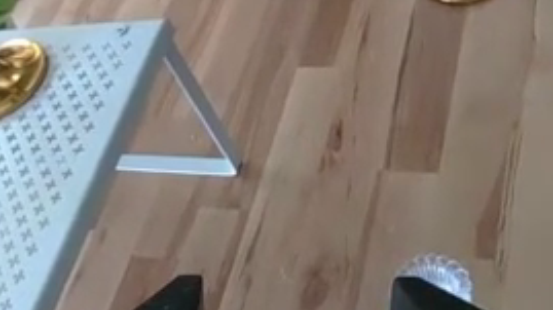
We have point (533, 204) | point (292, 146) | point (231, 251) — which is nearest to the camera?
point (533, 204)

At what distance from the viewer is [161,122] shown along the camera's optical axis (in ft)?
1.946

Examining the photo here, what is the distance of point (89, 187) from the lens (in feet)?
1.165

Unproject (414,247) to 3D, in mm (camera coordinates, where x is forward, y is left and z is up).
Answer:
(450, -91, -62)

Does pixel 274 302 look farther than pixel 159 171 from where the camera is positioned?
No

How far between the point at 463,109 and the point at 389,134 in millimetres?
56

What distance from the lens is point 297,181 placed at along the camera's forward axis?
511mm

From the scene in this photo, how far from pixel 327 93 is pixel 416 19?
10.0 cm

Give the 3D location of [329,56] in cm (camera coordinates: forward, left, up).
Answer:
(58.0, -4.4, 8.3)

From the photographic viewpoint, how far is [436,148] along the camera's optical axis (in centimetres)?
49.3

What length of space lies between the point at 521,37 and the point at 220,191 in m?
0.261

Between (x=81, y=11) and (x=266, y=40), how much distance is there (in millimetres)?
243

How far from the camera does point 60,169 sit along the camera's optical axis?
0.369 metres

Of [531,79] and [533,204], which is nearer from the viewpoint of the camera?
[533,204]

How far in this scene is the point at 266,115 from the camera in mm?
560

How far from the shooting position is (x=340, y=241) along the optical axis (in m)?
0.469

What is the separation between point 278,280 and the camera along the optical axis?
46.4 cm
